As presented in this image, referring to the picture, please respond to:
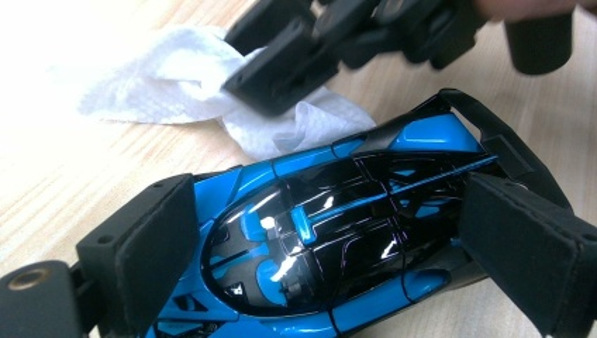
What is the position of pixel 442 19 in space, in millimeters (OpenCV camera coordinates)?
(46, -48, 98)

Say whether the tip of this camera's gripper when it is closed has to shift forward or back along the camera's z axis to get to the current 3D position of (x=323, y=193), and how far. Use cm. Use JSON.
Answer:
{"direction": "back", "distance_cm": 1.8}

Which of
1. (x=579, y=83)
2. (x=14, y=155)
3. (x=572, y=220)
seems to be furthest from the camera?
(x=579, y=83)

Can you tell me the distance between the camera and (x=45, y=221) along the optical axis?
0.393ft

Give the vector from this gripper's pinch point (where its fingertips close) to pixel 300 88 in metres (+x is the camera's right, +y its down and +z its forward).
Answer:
(-0.009, -0.038, 0.001)

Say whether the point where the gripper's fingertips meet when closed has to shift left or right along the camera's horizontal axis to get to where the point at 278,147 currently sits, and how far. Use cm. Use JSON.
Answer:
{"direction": "left", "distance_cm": 1.8}

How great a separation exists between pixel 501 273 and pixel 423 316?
0.048 metres

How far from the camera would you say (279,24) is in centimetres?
12.9

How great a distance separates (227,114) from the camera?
128 millimetres

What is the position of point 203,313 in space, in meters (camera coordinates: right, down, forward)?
(-0.028, 0.042, 0.088)

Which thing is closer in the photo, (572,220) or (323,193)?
(572,220)

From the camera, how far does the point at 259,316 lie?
0.286 feet

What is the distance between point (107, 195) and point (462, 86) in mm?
188

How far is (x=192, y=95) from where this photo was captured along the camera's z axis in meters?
0.128

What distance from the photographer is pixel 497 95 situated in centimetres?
17.1

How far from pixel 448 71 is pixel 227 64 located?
0.131m

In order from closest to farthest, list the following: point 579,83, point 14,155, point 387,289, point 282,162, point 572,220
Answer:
point 572,220
point 387,289
point 282,162
point 14,155
point 579,83

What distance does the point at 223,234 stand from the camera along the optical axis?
0.098m

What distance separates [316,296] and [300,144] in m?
0.060

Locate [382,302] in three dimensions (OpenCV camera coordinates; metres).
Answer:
(0.025, 0.039, 0.090)

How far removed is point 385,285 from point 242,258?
0.144 ft

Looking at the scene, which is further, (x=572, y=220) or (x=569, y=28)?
(x=569, y=28)

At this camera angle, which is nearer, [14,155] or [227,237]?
[227,237]

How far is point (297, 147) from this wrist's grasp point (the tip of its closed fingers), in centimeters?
2.3

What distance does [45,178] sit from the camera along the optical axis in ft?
0.423

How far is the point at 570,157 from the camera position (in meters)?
0.153

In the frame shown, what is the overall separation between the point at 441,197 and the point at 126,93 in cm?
14.4
